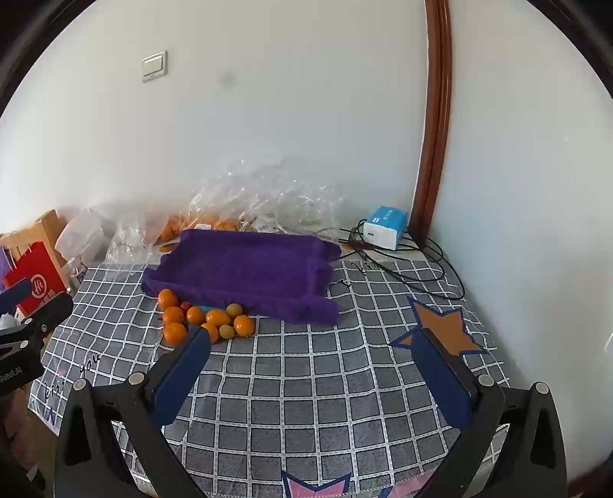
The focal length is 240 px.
- camera to the spot at (447, 394) distance pls
(Unit: mm) Leave out the unit.
= 67
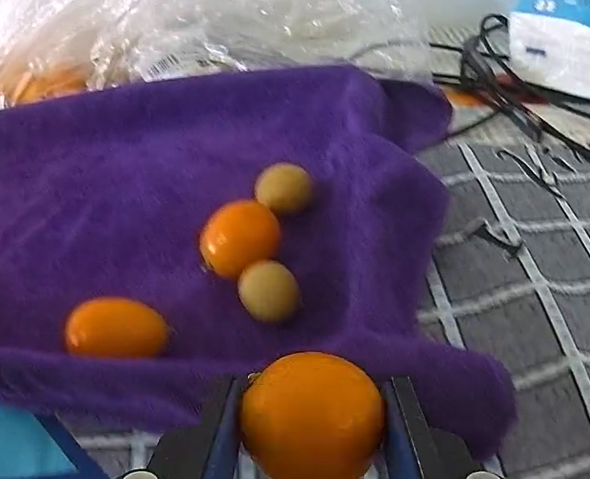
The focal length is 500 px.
- camera to the spot at (437, 189) distance pls
(Unit: mm) Leave out the unit.
= 207
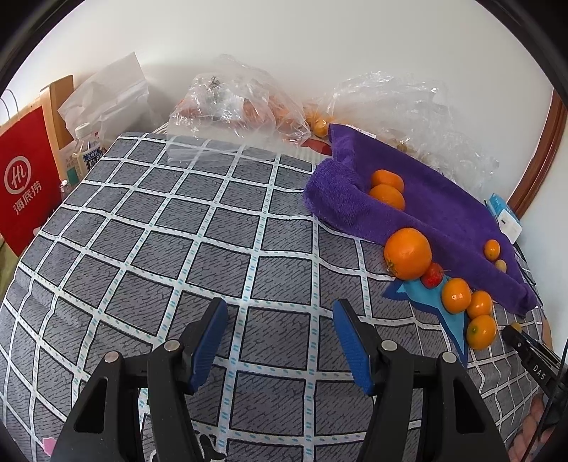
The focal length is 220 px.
- camera to the spot at (320, 428) distance pls
(Unit: mm) Leave out the unit.
= 83
